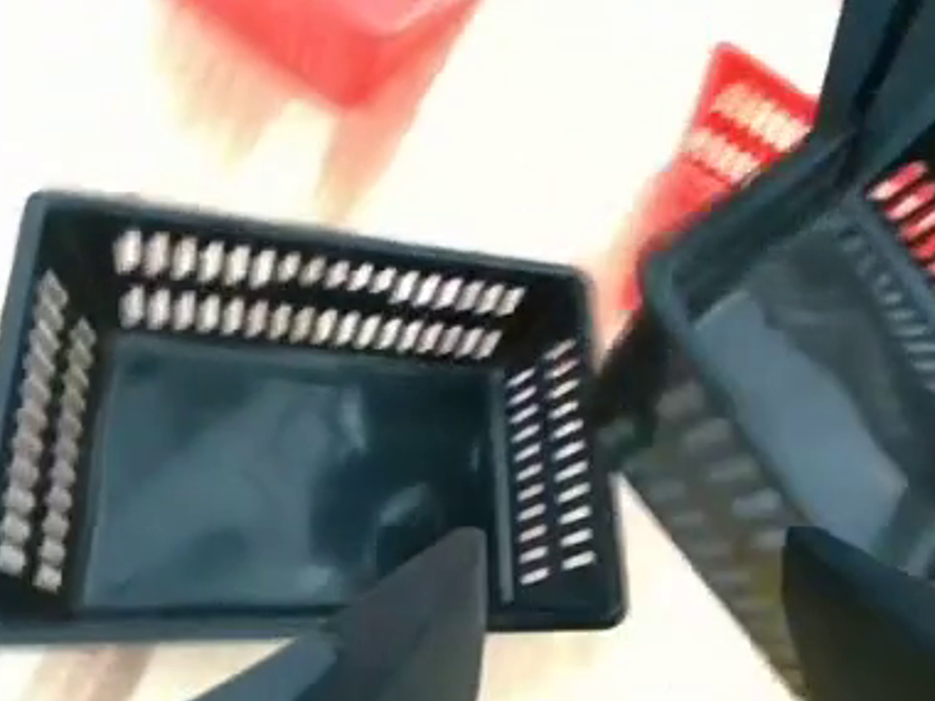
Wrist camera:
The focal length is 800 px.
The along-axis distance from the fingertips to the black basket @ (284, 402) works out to 0.14 m.
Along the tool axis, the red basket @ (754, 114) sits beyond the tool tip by 0.27 m.
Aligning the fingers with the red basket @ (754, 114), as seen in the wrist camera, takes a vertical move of 0.06 m up.
